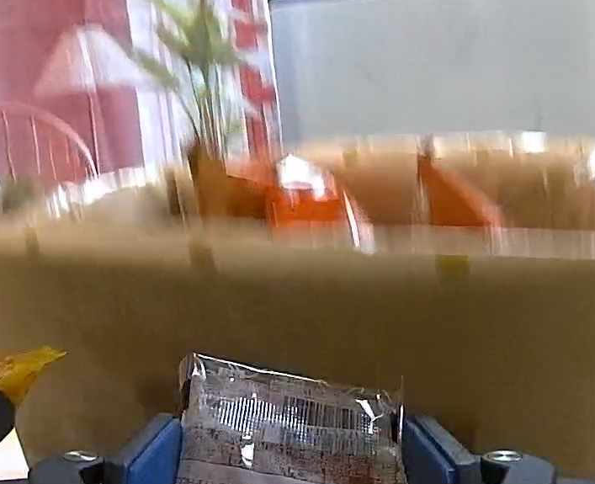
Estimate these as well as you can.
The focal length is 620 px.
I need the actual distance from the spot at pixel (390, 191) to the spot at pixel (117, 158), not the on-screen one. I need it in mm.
884 mm.

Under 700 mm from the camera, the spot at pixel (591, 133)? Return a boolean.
False

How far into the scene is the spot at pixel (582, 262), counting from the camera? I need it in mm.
171 mm.

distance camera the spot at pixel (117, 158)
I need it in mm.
1155 mm.

